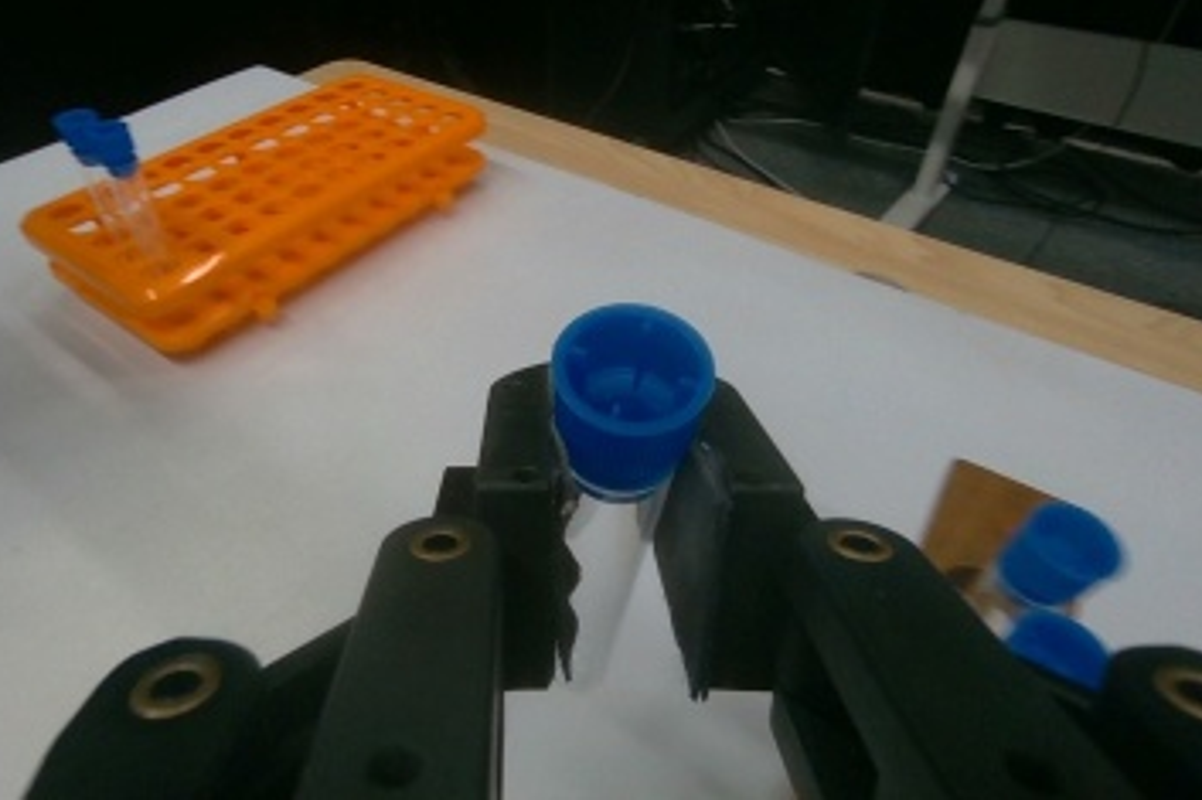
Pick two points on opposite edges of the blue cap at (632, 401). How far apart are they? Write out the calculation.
Actual span ≈ 1.6 cm
Edges: (556, 401), (706, 401)
Span in the image = 706 - 556 = 150 px
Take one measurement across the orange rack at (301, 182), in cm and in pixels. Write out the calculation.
Actual span ≈ 24.6 cm
Edges: (79, 294), (483, 121)
Span in the image = √((483 - 79)² + (294 - 121)²) = 439 px
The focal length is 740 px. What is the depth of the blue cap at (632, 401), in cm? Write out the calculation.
Distance = focal length · actual span / span in the image = 740 · 1.6 / 150 = 7.9 cm
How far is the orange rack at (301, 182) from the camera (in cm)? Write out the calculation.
Distance = focal length · actual span / span in the image = 740 · 24.6 / 439 = 41.5 cm
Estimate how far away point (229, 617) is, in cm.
26.6
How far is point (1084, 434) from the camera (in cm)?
31.9
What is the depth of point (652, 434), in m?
0.077
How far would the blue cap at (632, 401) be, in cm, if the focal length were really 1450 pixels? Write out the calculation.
Distance = focal length · actual span / span in the image = 1450 · 1.6 / 150 = 15.5 cm
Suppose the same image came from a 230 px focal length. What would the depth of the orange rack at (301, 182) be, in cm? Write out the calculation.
Distance = focal length · actual span / span in the image = 230 · 24.6 / 439 = 12.9 cm
